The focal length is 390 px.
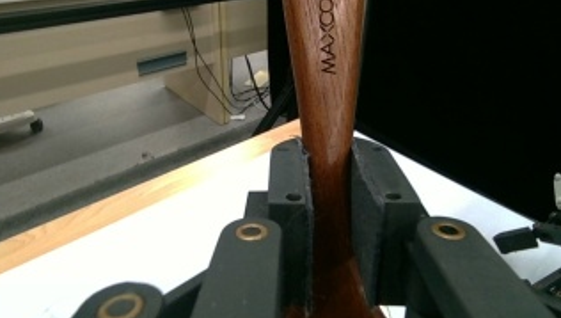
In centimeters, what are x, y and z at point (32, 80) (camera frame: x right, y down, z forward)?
(-79.2, -25.1, 122.2)

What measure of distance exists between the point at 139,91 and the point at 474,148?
5.446ft

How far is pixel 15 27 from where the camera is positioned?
34.17 inches

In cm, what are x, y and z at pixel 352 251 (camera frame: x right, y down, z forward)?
(1.8, 2.3, 9.8)

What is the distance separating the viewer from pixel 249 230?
72mm

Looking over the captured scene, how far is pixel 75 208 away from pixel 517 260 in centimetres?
131.2

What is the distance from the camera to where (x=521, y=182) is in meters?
1.16

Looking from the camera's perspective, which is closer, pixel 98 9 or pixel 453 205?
pixel 453 205

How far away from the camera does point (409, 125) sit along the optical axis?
53.02 inches

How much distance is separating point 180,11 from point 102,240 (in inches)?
46.95

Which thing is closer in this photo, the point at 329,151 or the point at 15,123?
the point at 329,151

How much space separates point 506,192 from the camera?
1.21 metres

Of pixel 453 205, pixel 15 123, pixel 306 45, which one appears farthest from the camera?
pixel 15 123

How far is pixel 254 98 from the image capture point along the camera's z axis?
6.564 feet

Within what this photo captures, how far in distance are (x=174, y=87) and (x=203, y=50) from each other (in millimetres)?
507

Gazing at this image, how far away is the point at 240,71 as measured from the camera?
77.96 inches

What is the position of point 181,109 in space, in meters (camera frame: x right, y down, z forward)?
(-0.492, -0.250, 1.923)

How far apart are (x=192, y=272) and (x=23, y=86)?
1122 millimetres

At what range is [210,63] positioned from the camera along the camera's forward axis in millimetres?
1639

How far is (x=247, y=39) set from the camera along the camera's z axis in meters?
1.70

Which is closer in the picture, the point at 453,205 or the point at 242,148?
the point at 453,205

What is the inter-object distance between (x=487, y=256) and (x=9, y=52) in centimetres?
141.6

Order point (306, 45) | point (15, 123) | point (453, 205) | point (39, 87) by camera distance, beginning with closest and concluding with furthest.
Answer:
1. point (306, 45)
2. point (453, 205)
3. point (39, 87)
4. point (15, 123)
